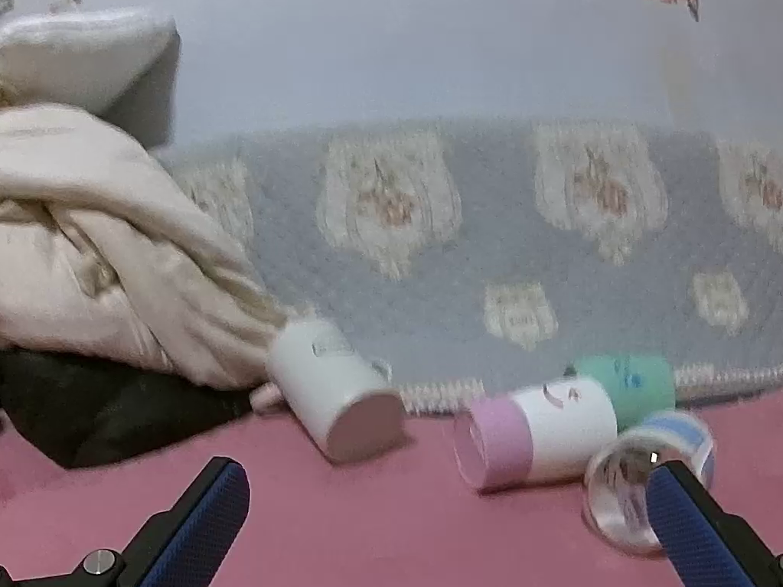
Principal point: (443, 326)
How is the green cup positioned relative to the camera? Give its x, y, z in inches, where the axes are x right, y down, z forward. 6.7, 2.0, 14.9
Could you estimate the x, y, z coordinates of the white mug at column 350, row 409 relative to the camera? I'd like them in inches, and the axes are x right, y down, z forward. -2.6, 2.4, 13.1
